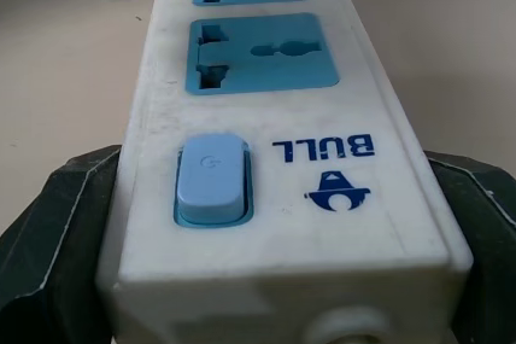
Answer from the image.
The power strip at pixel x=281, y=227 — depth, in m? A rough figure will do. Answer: ~0.07 metres.
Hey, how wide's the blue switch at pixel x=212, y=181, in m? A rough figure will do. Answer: ~0.01 metres.
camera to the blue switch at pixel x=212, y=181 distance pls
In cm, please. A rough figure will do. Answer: ~7 centimetres.
